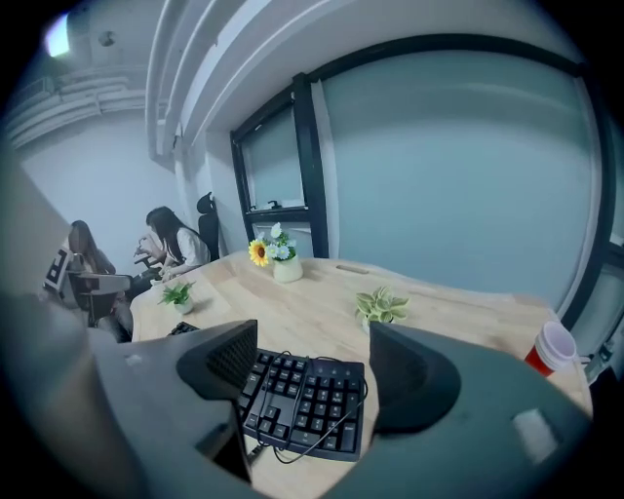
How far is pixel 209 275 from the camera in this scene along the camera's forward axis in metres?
0.583

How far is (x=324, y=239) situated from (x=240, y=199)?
100.9 centimetres

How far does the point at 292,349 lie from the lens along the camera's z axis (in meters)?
0.246

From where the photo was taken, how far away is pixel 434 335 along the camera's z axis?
5.3 cm

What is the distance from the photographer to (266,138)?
3.316 feet

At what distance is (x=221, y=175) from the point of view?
1.180m

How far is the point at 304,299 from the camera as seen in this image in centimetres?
38.7

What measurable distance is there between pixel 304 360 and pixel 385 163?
823 mm

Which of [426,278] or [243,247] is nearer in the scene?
[426,278]

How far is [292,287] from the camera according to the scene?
1.453 feet

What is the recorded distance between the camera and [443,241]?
574mm

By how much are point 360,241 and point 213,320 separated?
2.682ft

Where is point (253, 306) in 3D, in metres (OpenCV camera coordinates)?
(-0.166, 0.160, 0.373)

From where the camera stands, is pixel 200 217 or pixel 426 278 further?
pixel 200 217

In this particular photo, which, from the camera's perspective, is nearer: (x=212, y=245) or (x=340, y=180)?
(x=340, y=180)

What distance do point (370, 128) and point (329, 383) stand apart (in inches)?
37.10

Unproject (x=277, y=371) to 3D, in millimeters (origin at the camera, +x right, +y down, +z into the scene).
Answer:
(-54, 187, 181)
